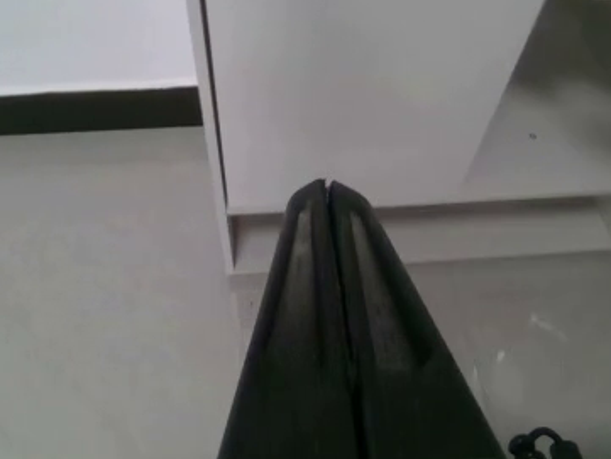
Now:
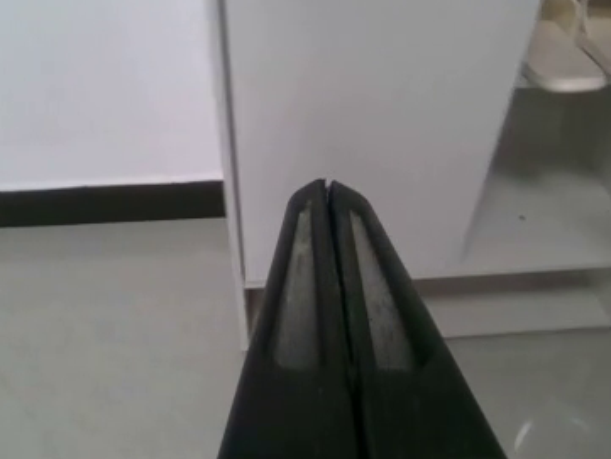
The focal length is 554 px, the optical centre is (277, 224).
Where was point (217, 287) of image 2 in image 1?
[199, 204]
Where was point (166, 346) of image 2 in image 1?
[146, 268]
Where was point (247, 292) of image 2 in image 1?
[231, 218]
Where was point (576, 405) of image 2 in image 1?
[570, 332]
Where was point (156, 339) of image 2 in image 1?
[135, 261]
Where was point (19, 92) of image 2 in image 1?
out of view
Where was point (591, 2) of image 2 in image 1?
out of view
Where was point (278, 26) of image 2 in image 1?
out of view
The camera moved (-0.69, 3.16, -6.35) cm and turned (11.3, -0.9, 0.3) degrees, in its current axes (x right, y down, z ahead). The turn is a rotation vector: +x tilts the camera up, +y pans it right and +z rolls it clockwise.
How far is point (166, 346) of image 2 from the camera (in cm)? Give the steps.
In image 1: (146, 268)
Lens distortion: small
Without the rotation = (146, 268) rotated by (-11.3, 0.9, -0.3) degrees = (151, 382)
Parallax in y = 382 - 346 = 36 px
Pixels from centre = 382 - 224 = 158 px
Depth = (focal length * move down - pixels from centre * move ahead) / parallax = (554 * 3.16 - 158 * (-6.35)) / 36 = (1750.64 - (-1003.3)) / 36 = 2753.94 / 36 = 76.5 cm
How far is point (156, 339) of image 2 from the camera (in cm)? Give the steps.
In image 1: (135, 261)
Lens distortion: small
Without the rotation = (135, 261) rotated by (-11.3, 0.9, -0.3) degrees = (140, 374)
Parallax in y = 374 - 339 = 35 px
Pixels from centre = 374 - 224 = 150 px
Depth = (focal length * move down - pixels from centre * move ahead) / parallax = (554 * 3.16 - 150 * (-6.35)) / 35 = (1750.64 - (-952.5)) / 35 = 2703.14 / 35 = 77.2 cm
